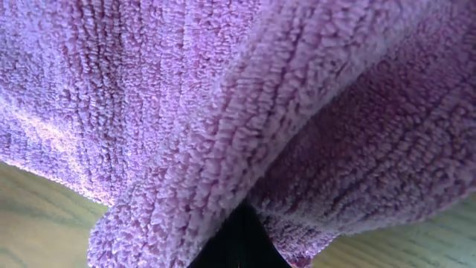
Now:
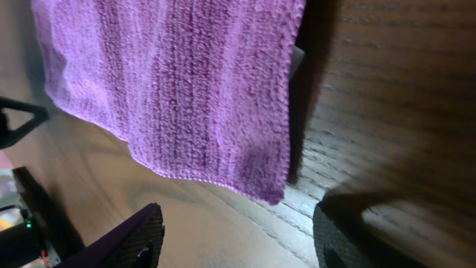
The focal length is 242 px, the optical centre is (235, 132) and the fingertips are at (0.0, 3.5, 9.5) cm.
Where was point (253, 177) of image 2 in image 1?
out of view
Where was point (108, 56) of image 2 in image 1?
[92, 83]
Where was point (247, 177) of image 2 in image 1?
out of view
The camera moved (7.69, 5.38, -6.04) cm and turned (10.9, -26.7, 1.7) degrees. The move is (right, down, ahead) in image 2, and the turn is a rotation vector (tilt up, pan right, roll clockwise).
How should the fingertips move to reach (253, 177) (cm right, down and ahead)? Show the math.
Match in image 1: out of view, so can't triangulate
Depth ~ 10.3 cm
Right of the camera = (x - centre x) * depth / focal length = (253 - 235) * 10.3 / 242 = 0.8 cm
Down from the camera = (y - centre y) * depth / focal length = (177 - 132) * 10.3 / 242 = 1.9 cm
Offset = (right, down, depth) - fingertips = (0.8, 1.9, 10.3) - (0.0, 3.5, 9.5) = (0.8, -1.6, 0.8) cm
If I closed now, would that point be between the fingertips? maybe
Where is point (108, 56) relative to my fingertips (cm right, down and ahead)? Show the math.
Match in image 1: (92, 83)
Lens distortion: small
Without the rotation = (92, 83) rotated by (-10.9, 26.7, -1.7) degrees = (219, 136)
Shift in x = 219 - 108 = 111 px
Pixels from centre = 219 - 235 = -16 px
Depth = (focal length * move right - pixels from centre * move ahead) / shift = (242 * 7.69 - (-16) * (-6.04)) / 111 = (1860.98 - 96.64) / 111 = 1764.34 / 111 = 15.9 cm
Right of the camera ~ -8.5 cm
Down from the camera ~ -5.0 cm
Offset = (right, down, depth) - fingertips = (-8.5, -5.0, 15.9) - (0.0, 3.5, 9.5) = (-8.5, -8.5, 6.4) cm
If I closed now, would that point be between the fingertips? no
